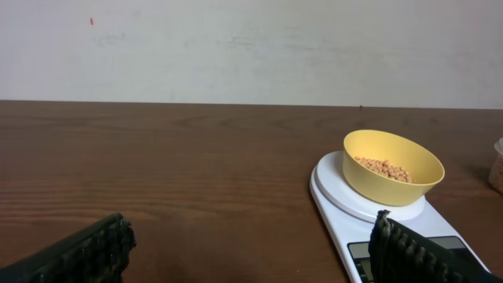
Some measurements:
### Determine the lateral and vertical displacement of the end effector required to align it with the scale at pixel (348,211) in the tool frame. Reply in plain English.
Aligning the claw with the scale at pixel (348,211) in the end effector's frame takes 11.2 centimeters to the right and 13.4 centimeters down.

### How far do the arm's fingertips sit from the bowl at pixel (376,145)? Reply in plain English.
The gap between the jaw tips and the bowl at pixel (376,145) is about 32.5 centimeters.

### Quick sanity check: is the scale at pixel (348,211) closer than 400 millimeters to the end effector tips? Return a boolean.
true

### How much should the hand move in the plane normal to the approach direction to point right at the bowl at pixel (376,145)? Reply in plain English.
To center the bowl at pixel (376,145) on the tool axis, the gripper moves 17.6 centimeters to the right and 9.3 centimeters down.

